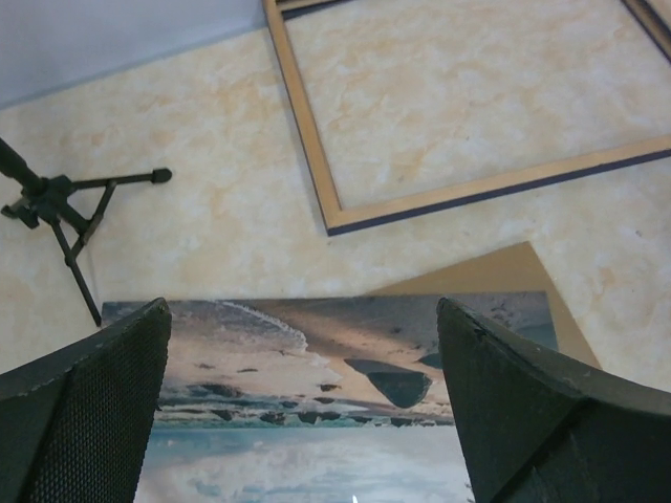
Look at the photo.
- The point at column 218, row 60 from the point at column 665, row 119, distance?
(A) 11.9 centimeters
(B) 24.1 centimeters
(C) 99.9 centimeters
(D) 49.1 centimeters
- D
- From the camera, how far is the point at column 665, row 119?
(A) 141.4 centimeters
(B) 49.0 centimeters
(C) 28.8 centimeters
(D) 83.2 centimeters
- B
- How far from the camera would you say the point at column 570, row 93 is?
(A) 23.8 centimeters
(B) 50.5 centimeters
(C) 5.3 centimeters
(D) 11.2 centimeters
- B
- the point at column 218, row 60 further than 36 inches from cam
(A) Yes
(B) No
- B
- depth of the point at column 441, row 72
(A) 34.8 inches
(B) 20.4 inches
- B
